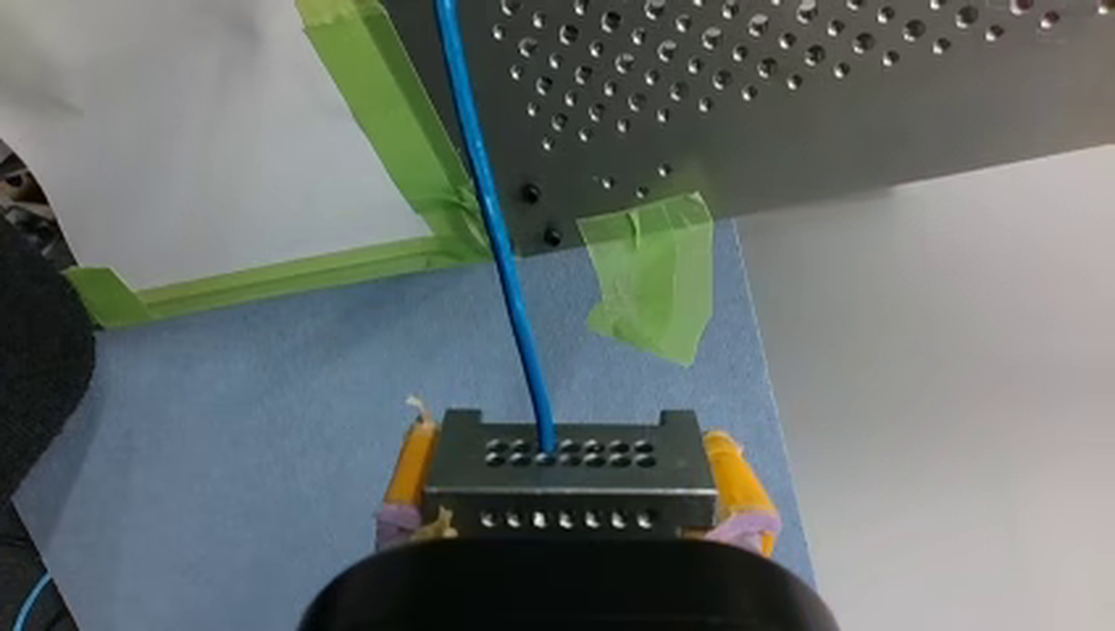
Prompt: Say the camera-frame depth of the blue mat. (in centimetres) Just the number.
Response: 65.1

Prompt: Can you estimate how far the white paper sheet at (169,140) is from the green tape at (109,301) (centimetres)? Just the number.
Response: 18.2

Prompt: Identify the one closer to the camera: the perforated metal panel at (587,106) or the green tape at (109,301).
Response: perforated metal panel

